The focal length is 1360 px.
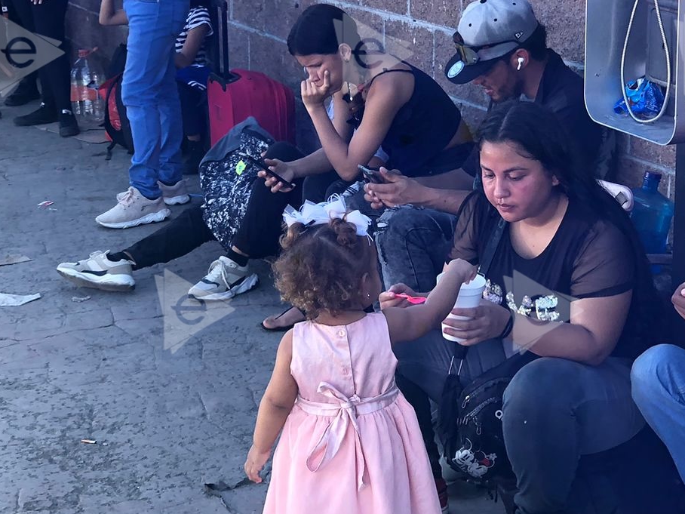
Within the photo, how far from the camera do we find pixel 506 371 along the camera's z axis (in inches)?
144

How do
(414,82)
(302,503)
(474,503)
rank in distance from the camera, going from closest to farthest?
(302,503) < (474,503) < (414,82)

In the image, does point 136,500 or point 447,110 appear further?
point 447,110

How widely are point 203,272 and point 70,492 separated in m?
1.98

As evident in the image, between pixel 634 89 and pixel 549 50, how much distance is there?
0.46 meters

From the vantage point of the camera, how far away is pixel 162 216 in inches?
263

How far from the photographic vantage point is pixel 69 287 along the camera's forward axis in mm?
5884

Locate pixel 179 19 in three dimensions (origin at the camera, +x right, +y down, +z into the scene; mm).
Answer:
(-813, -1188, 6791)

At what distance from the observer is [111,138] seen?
803cm

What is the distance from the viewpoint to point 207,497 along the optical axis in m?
4.09

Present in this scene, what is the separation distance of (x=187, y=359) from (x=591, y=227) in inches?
78.8

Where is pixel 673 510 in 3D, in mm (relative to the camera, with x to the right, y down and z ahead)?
(904, 692, 3729)

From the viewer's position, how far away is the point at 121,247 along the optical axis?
6.30 metres

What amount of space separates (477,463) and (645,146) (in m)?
1.41

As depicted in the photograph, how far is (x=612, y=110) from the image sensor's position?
4.22m

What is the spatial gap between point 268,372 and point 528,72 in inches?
56.3

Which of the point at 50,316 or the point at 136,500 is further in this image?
the point at 50,316

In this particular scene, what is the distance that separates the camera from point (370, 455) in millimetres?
3196

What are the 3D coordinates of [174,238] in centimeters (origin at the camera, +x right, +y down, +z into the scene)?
(-70, -8, 574)

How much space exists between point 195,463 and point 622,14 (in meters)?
1.94

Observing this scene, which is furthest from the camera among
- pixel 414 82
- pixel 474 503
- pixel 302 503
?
pixel 414 82

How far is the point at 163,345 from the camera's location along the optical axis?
5.24 meters

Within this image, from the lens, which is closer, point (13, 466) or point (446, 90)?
point (13, 466)
